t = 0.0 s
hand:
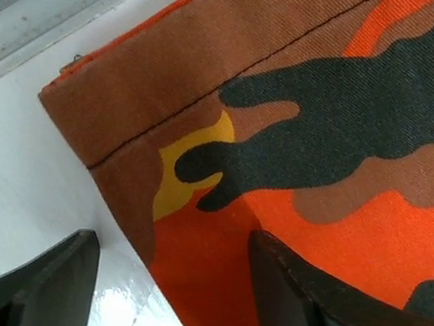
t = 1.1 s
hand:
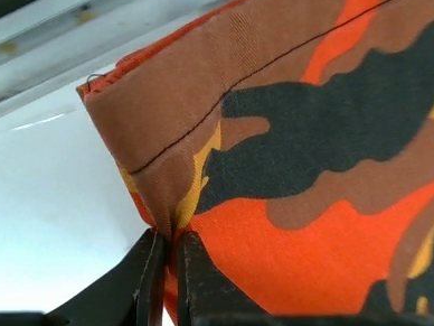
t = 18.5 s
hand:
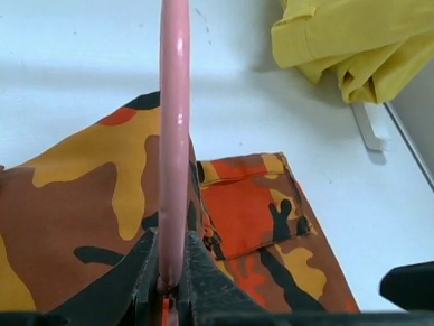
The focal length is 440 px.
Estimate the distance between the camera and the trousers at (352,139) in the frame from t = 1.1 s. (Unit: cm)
About 18 cm from the camera.
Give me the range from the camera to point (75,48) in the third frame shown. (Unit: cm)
That's 47 cm.
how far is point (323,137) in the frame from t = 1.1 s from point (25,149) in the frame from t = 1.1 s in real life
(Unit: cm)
Roughly 12 cm.
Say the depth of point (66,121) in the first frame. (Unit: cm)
Around 12 cm.
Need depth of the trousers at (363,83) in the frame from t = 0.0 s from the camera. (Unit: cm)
It's roughly 14 cm from the lens.
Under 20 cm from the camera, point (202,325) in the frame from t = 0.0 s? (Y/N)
Y
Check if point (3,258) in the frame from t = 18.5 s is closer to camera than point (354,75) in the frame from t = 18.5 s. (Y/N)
Y
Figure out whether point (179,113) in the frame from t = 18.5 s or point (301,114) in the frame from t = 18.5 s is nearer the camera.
Point (179,113) in the frame from t = 18.5 s.
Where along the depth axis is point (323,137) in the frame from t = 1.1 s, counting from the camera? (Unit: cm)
18 cm or so.
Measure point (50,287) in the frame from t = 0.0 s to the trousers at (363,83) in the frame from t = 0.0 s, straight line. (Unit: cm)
It's about 11 cm.
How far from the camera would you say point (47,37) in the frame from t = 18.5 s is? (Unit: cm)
Its depth is about 46 cm.
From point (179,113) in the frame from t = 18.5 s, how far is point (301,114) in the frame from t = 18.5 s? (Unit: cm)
Just about 50 cm.
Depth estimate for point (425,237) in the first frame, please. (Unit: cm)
Depth: 15 cm.
